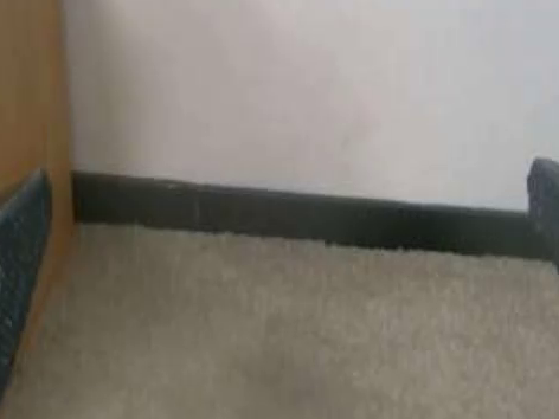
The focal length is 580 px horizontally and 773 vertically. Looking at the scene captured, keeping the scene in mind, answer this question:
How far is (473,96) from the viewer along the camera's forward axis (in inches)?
27.76

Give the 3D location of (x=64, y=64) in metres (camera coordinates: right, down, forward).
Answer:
(-0.252, -0.128, 0.649)

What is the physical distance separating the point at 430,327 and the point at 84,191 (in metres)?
0.449

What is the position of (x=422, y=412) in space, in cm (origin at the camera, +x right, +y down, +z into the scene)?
(14.9, 16.0, 62.5)

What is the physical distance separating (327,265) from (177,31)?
29.4cm

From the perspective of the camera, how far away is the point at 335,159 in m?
0.731

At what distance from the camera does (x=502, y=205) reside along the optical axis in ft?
2.528

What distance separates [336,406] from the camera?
24.23 inches

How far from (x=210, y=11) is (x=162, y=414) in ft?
1.095

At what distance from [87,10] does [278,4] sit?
0.219 meters

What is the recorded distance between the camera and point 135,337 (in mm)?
637

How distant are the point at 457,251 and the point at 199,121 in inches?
14.65

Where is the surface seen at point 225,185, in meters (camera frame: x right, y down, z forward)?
(-0.071, -0.025, 0.738)

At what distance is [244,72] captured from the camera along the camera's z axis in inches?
26.62

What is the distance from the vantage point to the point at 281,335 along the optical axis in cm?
67.2

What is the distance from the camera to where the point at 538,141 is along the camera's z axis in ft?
2.403

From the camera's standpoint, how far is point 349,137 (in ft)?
2.360

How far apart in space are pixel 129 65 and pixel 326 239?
12.10 inches
